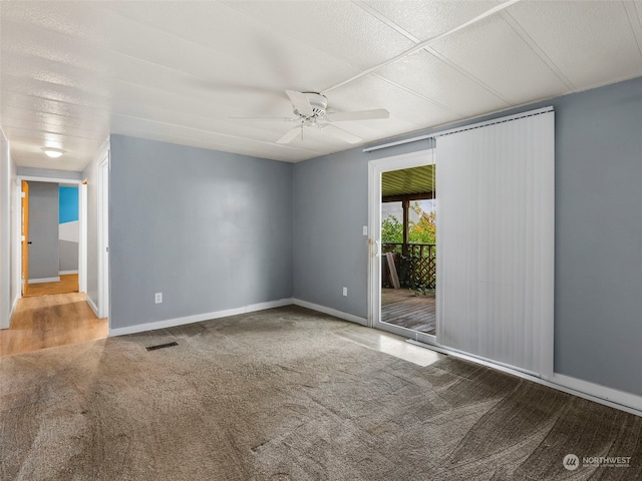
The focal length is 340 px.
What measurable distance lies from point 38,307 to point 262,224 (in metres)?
3.53

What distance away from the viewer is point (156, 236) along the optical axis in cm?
400

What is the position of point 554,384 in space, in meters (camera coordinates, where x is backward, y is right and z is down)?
(-2.61, 1.78, 1.10)

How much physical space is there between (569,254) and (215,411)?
9.12 feet

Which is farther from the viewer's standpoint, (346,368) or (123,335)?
(123,335)

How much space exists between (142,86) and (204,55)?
72cm

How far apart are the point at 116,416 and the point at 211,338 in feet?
4.99

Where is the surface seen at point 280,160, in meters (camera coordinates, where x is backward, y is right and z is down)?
(-5.10, -0.61, -1.19)

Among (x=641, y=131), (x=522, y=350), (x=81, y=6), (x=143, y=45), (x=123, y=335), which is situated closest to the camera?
(x=81, y=6)

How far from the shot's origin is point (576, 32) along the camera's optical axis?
1.75 metres

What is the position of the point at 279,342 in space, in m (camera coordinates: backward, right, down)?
(-3.59, -0.44, 1.07)

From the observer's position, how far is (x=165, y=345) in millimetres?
3480

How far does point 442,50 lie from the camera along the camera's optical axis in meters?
1.92

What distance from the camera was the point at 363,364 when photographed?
120 inches

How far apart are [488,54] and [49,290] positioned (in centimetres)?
766

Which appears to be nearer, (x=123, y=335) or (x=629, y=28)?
(x=629, y=28)

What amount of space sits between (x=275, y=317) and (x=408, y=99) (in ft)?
10.2

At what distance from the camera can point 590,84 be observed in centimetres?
237

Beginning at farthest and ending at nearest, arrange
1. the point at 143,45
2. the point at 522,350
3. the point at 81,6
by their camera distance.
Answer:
the point at 522,350
the point at 143,45
the point at 81,6

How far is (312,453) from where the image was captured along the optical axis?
6.04 ft

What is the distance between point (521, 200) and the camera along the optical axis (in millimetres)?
2785

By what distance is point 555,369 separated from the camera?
2.63 m

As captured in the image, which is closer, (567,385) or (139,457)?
(139,457)
